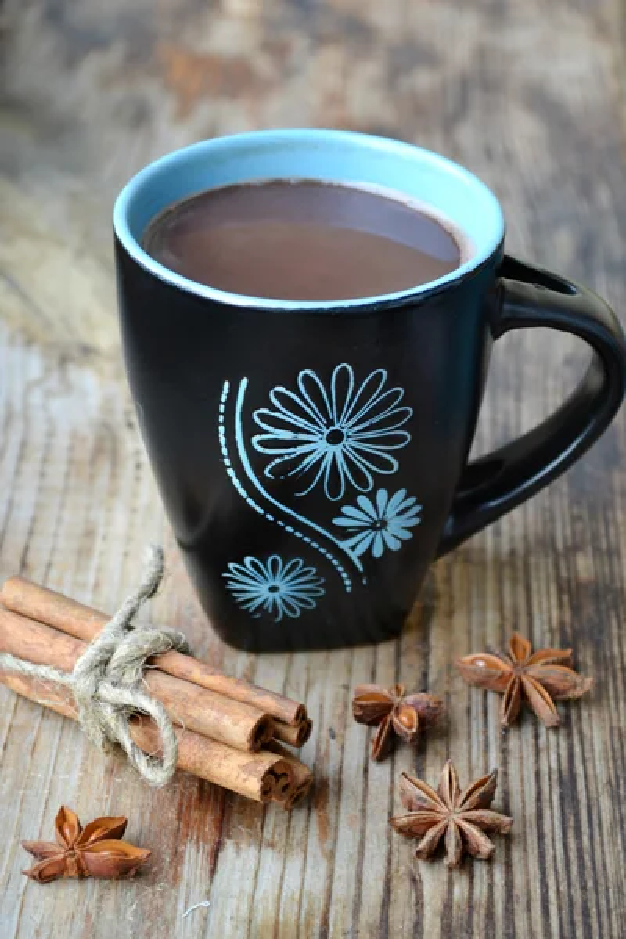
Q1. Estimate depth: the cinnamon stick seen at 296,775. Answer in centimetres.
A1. 41.2cm

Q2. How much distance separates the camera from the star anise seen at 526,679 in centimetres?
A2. 43.7cm

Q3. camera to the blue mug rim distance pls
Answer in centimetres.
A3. 44.3cm

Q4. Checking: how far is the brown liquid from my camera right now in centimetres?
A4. 42.8cm

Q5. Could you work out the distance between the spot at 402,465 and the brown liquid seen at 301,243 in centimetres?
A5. 5.5cm

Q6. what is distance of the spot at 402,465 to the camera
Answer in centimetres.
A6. 41.4cm

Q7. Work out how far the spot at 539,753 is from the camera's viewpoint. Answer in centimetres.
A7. 42.8cm

